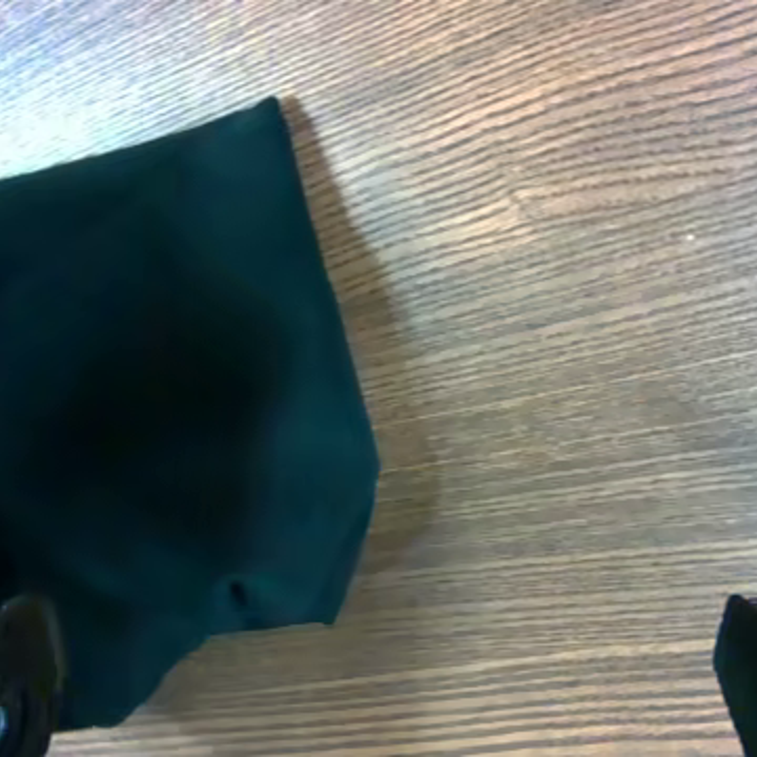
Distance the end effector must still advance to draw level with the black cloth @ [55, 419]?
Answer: 104 mm
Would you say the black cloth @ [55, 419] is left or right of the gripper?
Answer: Left
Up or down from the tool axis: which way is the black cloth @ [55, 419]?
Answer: Down
